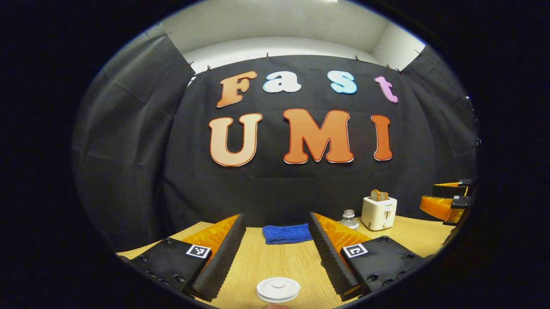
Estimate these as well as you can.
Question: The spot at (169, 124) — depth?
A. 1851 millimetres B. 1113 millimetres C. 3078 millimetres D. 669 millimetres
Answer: D.

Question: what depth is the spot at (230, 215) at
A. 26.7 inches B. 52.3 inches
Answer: A.

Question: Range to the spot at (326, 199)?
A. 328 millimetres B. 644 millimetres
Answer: B.

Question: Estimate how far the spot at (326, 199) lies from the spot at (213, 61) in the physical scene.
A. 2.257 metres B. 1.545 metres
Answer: B.

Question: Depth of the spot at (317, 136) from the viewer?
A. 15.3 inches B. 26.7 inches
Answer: B.

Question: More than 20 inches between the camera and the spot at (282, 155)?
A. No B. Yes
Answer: B.

